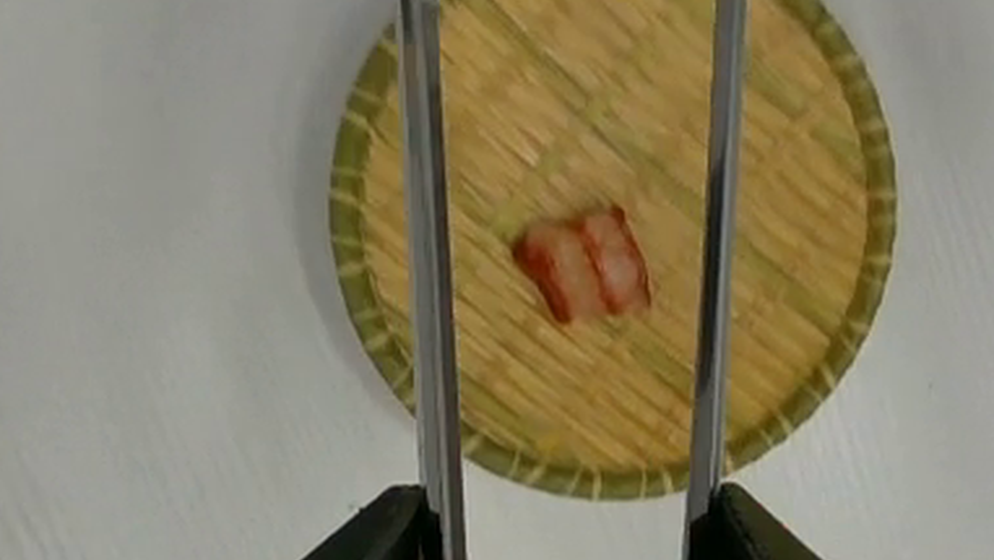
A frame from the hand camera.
How far is the round woven plate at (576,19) from my fingertips? Use cm.
20.4cm.
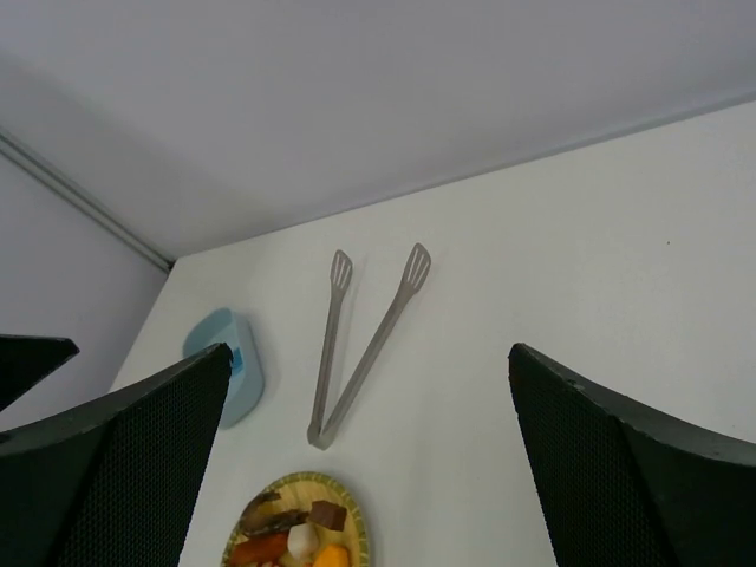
How far is the round woven plate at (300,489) from my fingertips? Use cm.
39.4cm.
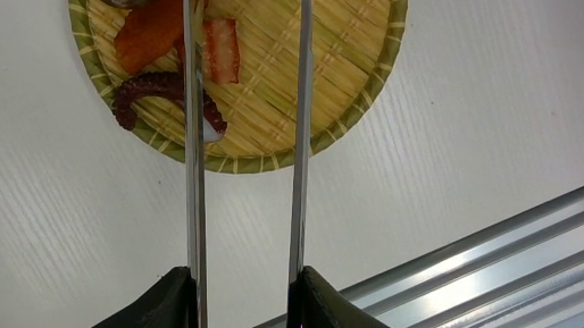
How far is the food at (219,31) from my fingertips? Use cm.
14.8cm.
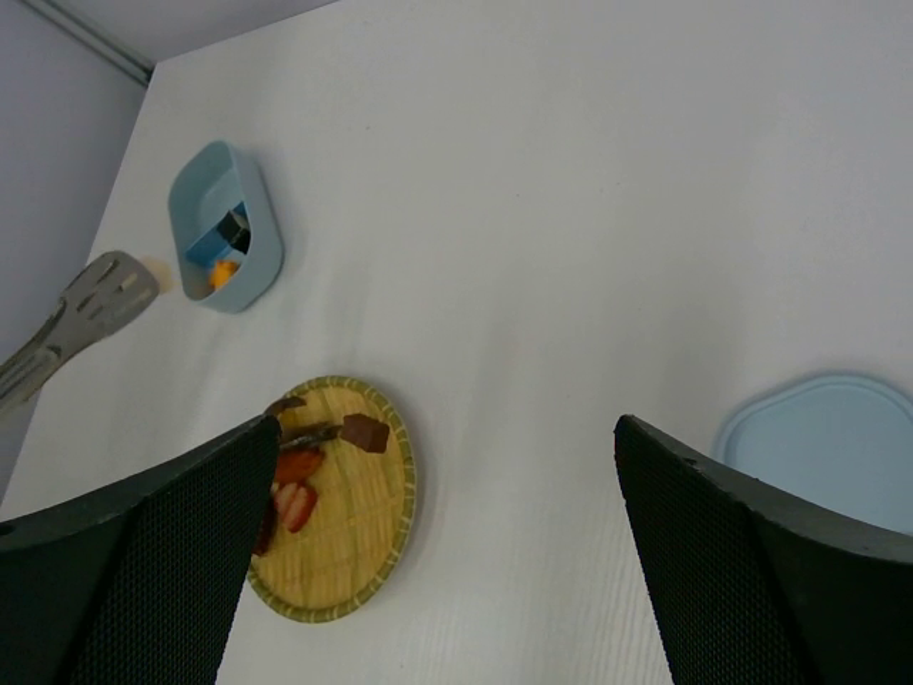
How far is the round yellow woven plate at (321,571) from my fingertips? Use cm.
30.8cm.
